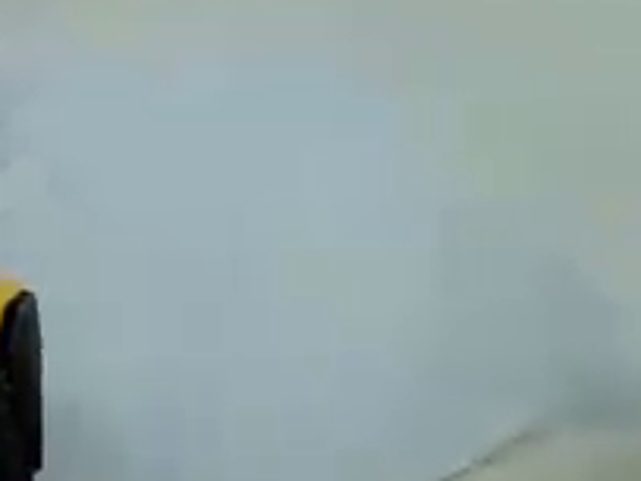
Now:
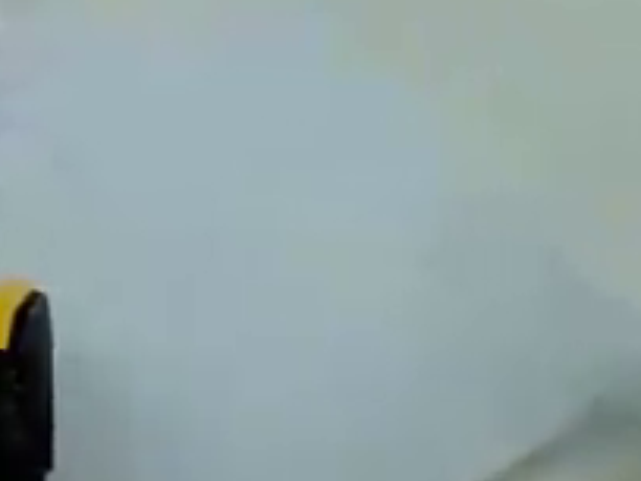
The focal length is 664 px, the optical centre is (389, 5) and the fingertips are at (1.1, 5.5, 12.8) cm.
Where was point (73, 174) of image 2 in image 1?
[80, 193]
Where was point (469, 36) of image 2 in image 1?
[462, 46]
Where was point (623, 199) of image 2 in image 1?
[616, 201]
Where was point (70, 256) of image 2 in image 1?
[77, 270]
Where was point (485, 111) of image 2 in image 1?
[479, 119]
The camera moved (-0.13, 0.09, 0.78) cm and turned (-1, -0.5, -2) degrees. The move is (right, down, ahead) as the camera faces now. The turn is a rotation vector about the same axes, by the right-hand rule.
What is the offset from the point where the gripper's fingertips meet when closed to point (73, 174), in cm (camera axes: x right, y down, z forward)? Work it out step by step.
In image 1: (80, 193)
Lens distortion: too large to triangulate
Estimated depth ~ 18.3 cm
Right of the camera ~ -9.7 cm
Down from the camera ~ 5.2 cm
Offset = (right, down, depth) - fingertips = (-9.7, 5.2, 18.3) - (1.1, 5.5, 12.8) = (-10.8, -0.3, 5.5) cm
If I closed now, would that point be between the fingertips? no
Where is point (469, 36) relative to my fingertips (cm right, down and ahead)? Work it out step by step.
In image 1: (462, 46)
Lens distortion: small
Without the rotation = (462, 46) rotated by (1, 0.5, 2) degrees = (467, 37)
Parallax in x = 467 - 469 = -2 px, too small to triangulate
Estimated depth ~ 27.1 cm
Right of the camera = (x - centre x) * depth / focal length = (469 - 389) * 27.1 / 664 = 3.3 cm
Down from the camera = (y - centre y) * depth / focal length = (36 - 5) * 27.1 / 664 = 1.3 cm
Offset = (right, down, depth) - fingertips = (3.3, 1.3, 27.1) - (1.1, 5.5, 12.8) = (2.2, -4.2, 14.3) cm
If I closed now, would that point be between the fingertips? no
